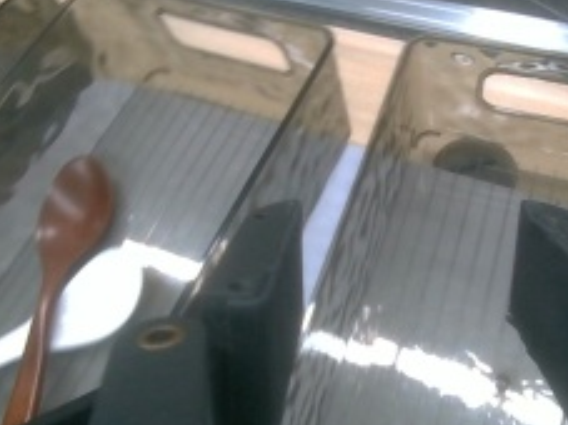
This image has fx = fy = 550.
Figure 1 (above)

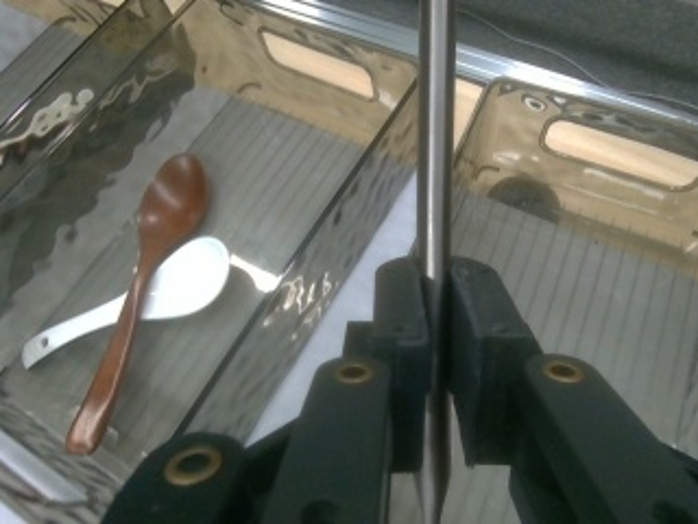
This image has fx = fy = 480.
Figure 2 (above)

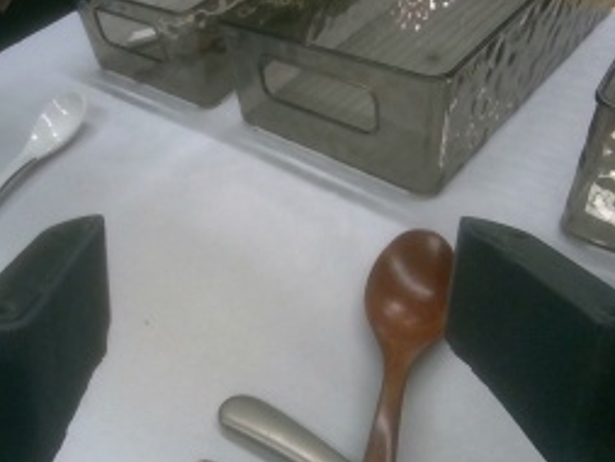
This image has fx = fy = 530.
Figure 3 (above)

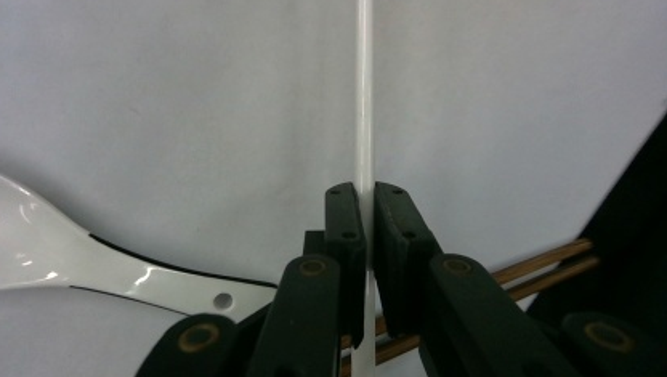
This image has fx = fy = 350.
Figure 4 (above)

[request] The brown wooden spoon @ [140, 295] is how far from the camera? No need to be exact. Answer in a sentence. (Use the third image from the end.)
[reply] Looking through the camera, the brown wooden spoon @ [140, 295] is about 11 in away.
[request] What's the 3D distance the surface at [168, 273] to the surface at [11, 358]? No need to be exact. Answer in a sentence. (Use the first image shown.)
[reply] The Euclidean distance from the surface at [168, 273] to the surface at [11, 358] measures 3 in.
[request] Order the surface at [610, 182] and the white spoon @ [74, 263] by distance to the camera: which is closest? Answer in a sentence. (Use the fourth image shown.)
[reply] Comparing how far the surface at [610, 182] and the white spoon @ [74, 263] are from the camera, the nearer is the white spoon @ [74, 263].
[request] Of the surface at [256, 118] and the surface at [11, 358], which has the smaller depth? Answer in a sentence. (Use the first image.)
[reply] Looking at the surface at [256, 118] and the surface at [11, 358], what sits nearer the lens is the surface at [11, 358].
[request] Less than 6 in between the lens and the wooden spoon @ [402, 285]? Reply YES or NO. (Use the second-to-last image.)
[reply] NO
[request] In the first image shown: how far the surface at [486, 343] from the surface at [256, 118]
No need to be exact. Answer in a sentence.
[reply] The surface at [486, 343] and the surface at [256, 118] are 7 in apart.
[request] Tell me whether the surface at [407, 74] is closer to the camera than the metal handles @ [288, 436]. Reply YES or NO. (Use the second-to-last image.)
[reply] NO
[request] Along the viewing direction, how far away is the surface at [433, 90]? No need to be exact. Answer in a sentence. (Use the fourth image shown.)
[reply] The camera depth at the surface at [433, 90] is 5 in.
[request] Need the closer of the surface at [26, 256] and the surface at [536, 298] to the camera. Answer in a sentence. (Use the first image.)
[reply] Comparing how far the surface at [26, 256] and the surface at [536, 298] are from the camera, the nearer is the surface at [536, 298].
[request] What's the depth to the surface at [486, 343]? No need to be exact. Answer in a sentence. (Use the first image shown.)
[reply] The camera is separated from the surface at [486, 343] by 10 in.
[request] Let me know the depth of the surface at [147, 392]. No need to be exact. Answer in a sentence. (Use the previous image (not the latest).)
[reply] From where the picture was taken, the surface at [147, 392] is about 9 in away.
